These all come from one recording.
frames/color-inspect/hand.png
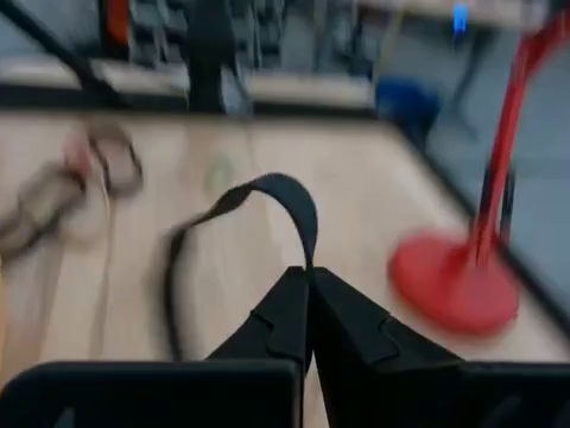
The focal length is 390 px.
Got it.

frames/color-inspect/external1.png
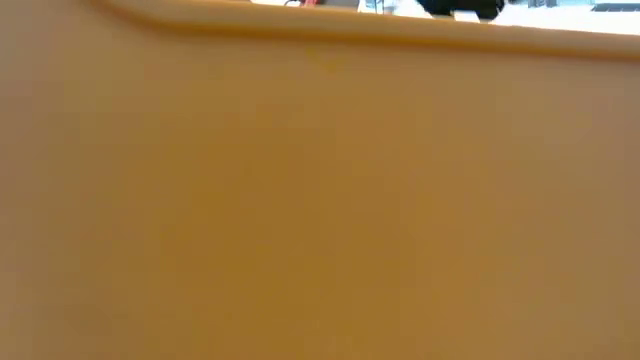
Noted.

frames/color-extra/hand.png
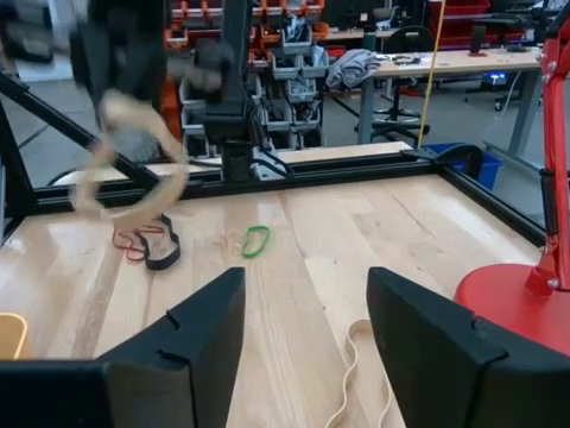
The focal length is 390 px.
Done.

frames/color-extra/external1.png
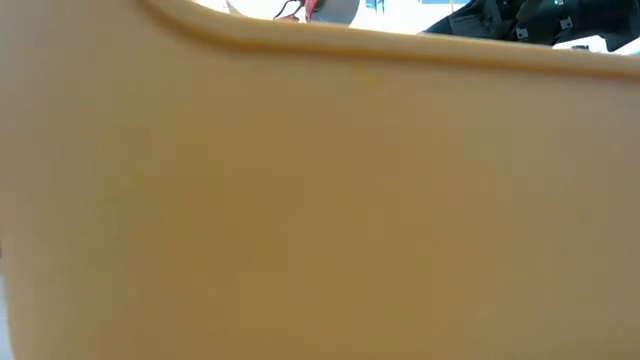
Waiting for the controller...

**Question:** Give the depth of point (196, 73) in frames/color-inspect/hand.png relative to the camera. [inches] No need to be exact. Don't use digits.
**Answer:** twenty-four inches

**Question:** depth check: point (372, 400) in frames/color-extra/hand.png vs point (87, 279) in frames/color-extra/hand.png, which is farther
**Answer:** point (87, 279) in frames/color-extra/hand.png

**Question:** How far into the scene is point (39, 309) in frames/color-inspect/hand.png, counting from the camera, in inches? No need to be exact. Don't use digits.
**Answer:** thirteen inches

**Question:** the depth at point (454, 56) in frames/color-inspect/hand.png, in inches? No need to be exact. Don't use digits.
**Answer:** one hundred fifty-eight inches

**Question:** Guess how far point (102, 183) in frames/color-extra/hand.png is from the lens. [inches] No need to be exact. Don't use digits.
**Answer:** twenty-six inches

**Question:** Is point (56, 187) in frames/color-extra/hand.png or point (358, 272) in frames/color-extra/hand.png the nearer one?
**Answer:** point (358, 272) in frames/color-extra/hand.png

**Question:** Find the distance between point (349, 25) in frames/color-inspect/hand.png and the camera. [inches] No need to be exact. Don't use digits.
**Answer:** one hundred forty-two inches

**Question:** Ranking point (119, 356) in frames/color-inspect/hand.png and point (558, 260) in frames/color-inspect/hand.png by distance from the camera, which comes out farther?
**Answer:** point (558, 260) in frames/color-inspect/hand.png

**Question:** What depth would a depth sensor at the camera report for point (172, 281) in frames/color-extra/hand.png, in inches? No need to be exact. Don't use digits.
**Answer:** eighteen inches

